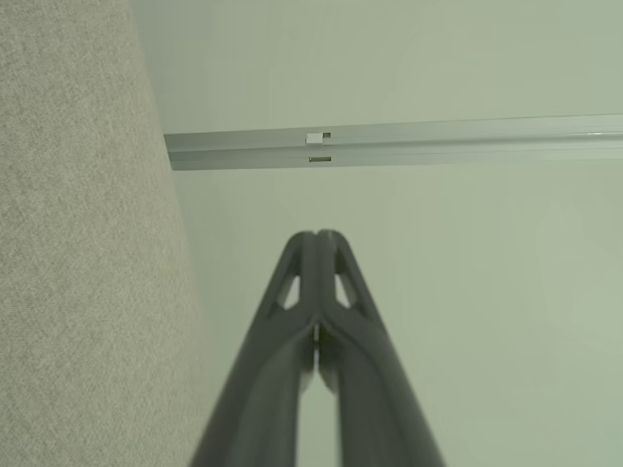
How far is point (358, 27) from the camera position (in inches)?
24.28

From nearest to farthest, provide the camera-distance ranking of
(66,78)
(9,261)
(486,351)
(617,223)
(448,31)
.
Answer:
(9,261) → (66,78) → (448,31) → (617,223) → (486,351)

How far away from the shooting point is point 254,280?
88.8 cm

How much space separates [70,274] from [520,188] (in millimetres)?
676

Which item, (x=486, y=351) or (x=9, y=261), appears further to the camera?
(x=486, y=351)

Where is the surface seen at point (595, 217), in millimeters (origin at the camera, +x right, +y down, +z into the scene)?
(446, -25, 777)

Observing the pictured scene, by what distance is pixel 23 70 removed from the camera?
0.210 metres

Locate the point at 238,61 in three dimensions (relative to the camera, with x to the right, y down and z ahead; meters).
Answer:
(-0.097, -0.231, 0.656)

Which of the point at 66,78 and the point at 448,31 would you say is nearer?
the point at 66,78

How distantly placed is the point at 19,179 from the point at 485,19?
0.577 m

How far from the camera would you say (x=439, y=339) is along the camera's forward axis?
0.940m

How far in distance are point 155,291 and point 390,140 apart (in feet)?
1.502

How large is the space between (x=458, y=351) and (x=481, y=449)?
1.063ft

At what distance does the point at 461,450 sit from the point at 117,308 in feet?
3.445

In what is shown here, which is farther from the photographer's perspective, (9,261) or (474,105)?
(474,105)

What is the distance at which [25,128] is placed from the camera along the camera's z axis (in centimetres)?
21.0

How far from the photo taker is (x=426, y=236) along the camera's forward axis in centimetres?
81.1

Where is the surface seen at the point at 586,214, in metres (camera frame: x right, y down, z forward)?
(0.429, -0.029, 0.773)

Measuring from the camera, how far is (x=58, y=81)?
23.7cm

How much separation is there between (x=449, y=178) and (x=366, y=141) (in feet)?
0.462

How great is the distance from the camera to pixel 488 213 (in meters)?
0.780

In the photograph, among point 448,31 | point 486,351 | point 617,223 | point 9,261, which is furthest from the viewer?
point 486,351

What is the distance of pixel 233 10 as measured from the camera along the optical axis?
61.7cm
